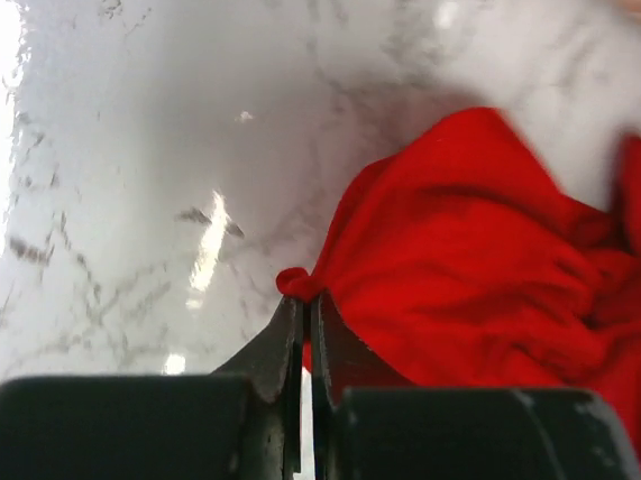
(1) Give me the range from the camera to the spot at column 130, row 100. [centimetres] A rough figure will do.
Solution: The depth is 16 cm.
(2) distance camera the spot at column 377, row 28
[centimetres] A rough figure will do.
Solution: Its depth is about 18 cm.
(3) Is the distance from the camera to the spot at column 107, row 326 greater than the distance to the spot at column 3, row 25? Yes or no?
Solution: yes
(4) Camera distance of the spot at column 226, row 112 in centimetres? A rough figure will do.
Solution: Close to 17 cm.
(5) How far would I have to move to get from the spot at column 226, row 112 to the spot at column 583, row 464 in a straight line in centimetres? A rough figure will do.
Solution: About 16 cm apart.
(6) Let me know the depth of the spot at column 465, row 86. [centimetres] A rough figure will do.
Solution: 21 cm.
